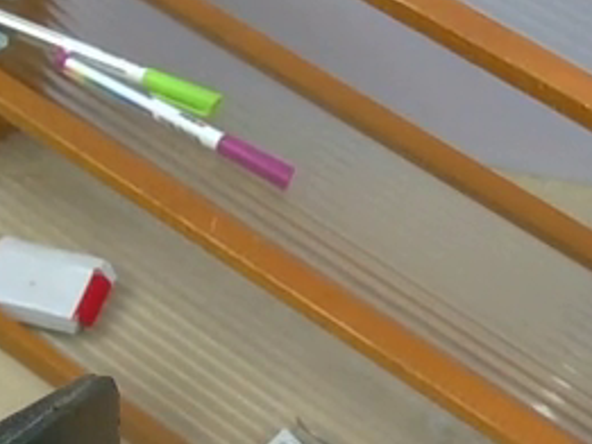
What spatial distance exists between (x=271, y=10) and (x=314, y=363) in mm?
233

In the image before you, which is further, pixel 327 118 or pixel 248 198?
pixel 327 118

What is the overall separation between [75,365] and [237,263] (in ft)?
0.502

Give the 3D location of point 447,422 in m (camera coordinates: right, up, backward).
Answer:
(0.096, -0.127, -0.550)

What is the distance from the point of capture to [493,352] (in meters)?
0.420

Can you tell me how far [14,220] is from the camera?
24.03 inches

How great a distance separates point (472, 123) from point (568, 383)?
295 mm

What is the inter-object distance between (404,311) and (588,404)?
9.8 cm

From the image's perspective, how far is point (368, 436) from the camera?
0.535m

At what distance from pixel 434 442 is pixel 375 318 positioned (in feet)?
0.572

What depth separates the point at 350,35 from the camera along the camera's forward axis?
60.2 cm

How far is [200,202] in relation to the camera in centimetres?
43.2

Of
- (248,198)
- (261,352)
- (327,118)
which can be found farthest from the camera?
(261,352)

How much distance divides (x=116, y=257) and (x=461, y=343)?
0.884 feet

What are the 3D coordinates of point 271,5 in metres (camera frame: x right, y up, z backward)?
(-0.015, 0.140, -0.600)

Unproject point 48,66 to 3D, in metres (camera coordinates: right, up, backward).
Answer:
(-0.127, 0.080, -0.486)

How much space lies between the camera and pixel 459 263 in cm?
44.8

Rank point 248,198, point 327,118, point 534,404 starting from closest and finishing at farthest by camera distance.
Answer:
point 534,404 < point 248,198 < point 327,118

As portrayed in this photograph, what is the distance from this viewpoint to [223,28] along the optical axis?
0.528 meters

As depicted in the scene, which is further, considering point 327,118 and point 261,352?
point 261,352

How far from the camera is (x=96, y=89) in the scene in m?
0.479

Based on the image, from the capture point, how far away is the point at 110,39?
0.512m
